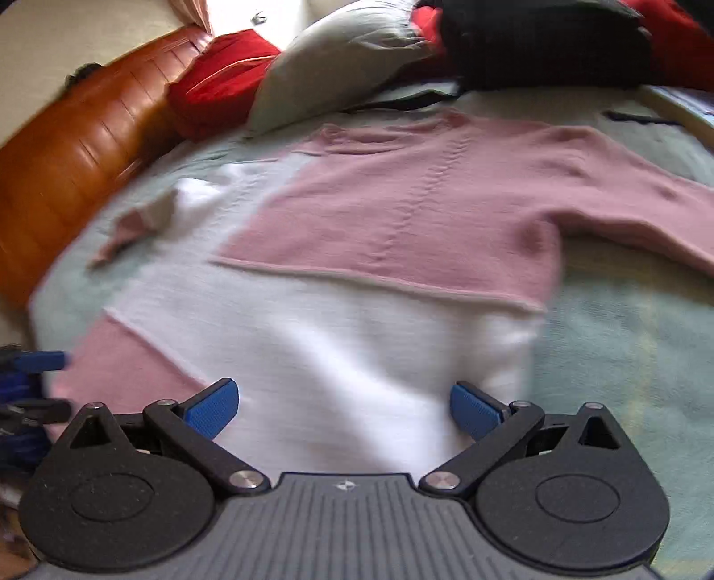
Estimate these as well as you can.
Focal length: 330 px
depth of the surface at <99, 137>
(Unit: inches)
36.3in.
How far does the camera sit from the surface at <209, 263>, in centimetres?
29.7cm.
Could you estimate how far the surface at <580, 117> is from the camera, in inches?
10.9in.
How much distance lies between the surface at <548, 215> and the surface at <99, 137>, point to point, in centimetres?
147.3cm.
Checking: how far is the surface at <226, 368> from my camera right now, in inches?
8.0in.
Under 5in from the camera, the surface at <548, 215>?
No.
